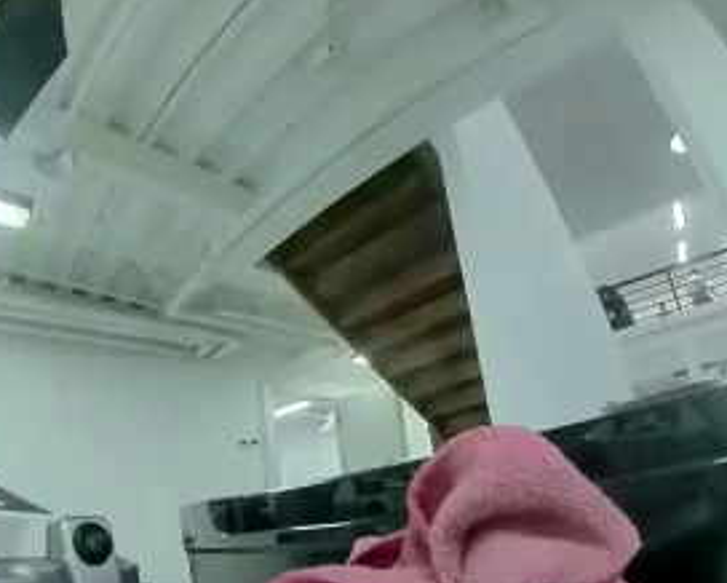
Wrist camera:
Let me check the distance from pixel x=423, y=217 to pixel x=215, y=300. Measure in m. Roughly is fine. approximately 1.72 m
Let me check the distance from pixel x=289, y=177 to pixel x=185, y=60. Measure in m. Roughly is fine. approximately 0.73 m
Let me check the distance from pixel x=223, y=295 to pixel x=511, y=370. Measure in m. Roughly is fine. approximately 2.40 m
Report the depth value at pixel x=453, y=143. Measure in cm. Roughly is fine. approximately 178 cm
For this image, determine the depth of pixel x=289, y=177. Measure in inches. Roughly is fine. approximately 84 in
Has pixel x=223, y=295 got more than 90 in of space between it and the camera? yes
